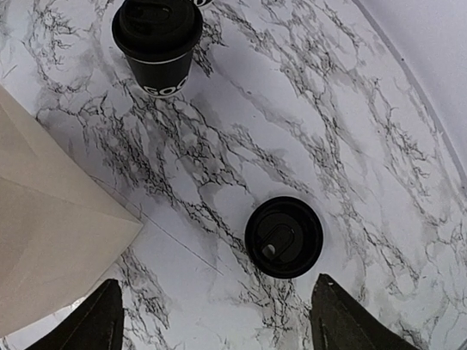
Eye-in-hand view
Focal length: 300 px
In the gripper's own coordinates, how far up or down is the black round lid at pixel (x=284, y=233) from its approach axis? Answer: down by 0.139m
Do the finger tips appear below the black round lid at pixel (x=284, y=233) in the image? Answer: yes
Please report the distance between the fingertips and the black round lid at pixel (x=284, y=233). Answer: 0.240m
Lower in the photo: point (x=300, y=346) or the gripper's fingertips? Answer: point (x=300, y=346)
